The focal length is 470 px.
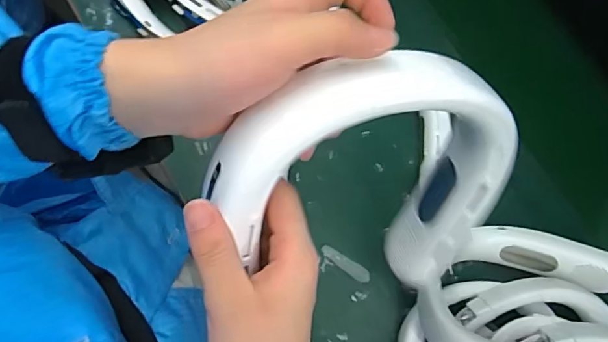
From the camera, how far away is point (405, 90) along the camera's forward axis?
0.725 feet

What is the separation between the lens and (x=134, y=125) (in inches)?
9.06

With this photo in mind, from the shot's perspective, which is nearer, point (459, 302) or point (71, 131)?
point (71, 131)

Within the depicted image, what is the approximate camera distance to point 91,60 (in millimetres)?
210

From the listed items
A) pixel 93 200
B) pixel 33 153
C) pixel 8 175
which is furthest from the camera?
pixel 93 200

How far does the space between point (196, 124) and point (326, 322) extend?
1.257ft

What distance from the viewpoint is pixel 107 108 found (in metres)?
0.21

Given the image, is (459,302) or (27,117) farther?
(459,302)

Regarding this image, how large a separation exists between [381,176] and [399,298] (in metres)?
0.14

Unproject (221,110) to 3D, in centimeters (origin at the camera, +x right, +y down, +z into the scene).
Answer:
(-3.8, -2.7, 21.6)

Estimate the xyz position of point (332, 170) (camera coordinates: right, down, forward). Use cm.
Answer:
(3.5, -0.1, 58.0)

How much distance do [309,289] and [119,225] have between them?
0.698 ft

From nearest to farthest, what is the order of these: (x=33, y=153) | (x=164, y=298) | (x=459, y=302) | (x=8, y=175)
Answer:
1. (x=33, y=153)
2. (x=8, y=175)
3. (x=164, y=298)
4. (x=459, y=302)

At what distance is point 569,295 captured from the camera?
1.539 feet

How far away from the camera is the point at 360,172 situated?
0.58 metres

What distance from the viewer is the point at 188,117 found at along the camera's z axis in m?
0.22

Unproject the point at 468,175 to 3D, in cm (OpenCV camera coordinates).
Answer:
(10.5, 0.3, 30.2)

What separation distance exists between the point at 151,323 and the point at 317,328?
252 mm

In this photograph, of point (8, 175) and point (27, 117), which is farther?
point (8, 175)

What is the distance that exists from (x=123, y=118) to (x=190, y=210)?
54mm

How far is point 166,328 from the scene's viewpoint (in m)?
0.34

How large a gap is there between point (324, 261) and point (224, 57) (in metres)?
0.39

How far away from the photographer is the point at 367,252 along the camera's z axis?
1.838ft
